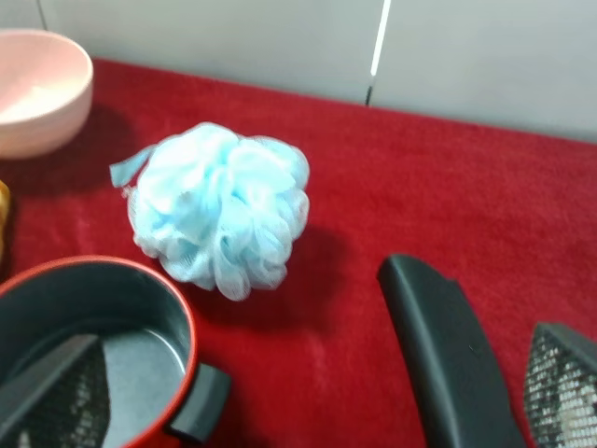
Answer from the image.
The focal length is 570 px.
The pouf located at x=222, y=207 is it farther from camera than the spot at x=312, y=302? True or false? False.
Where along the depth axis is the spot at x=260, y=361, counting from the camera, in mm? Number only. 431
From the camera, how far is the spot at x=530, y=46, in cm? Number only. 60.9
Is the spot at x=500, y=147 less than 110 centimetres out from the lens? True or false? True.
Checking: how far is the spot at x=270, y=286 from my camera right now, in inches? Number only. 17.4
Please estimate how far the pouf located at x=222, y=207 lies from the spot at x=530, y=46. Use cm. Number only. 40.3
